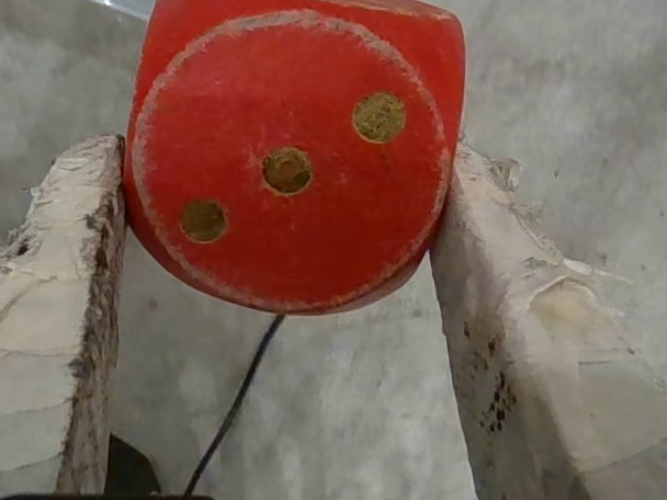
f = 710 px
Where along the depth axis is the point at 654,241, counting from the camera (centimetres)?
60.5 centimetres from the camera.
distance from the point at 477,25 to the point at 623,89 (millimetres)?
roughly 124 millimetres
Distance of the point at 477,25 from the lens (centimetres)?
56.1 centimetres.
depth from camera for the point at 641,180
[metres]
0.595 metres, roughly.
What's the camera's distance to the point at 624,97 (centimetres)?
About 58.3 centimetres.
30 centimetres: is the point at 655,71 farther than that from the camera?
Yes.
